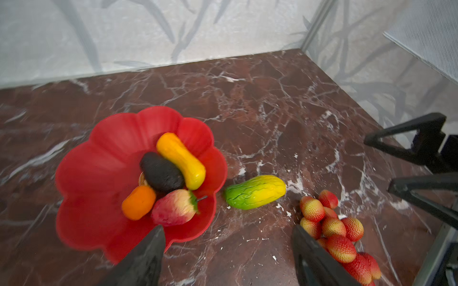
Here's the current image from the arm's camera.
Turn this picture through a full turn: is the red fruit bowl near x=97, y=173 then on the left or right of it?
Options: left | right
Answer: left
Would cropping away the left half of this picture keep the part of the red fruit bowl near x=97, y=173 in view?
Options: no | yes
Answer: no
